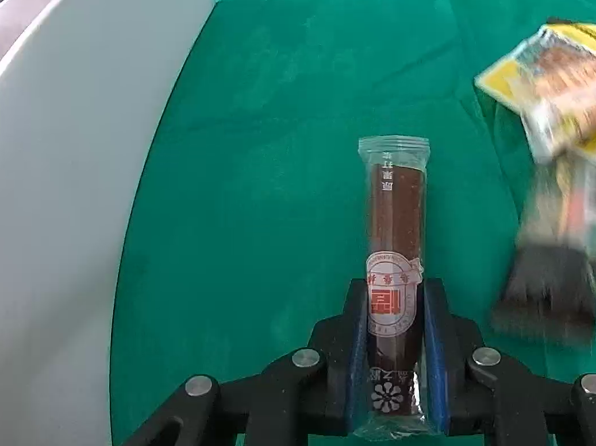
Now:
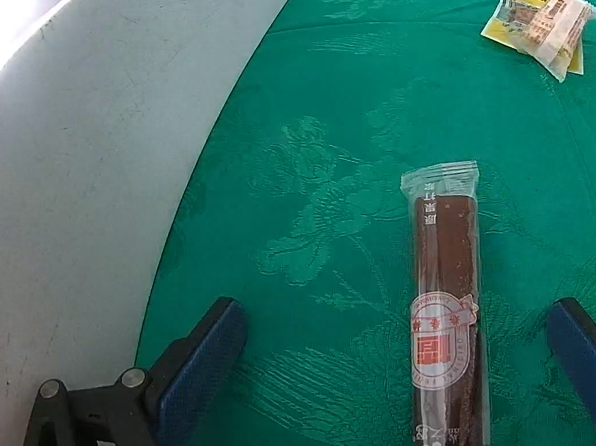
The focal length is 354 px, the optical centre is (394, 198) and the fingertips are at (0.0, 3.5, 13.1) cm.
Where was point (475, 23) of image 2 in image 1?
[425, 100]
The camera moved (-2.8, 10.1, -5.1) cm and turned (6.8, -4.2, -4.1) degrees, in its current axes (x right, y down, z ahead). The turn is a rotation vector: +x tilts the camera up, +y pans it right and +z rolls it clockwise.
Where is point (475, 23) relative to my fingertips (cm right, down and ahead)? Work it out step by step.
In image 1: (425, 100)
Lens distortion: too large to triangulate
Estimated depth ≈ 22.8 cm
Right of the camera ≈ 5.8 cm
Down from the camera ≈ -12.7 cm
From the fingertips = (right, down, depth) − fingertips = (5.8, -12.7, 22.8) − (0.0, 3.5, 13.1) = (5.8, -16.2, 9.7) cm
Between the fingers? no
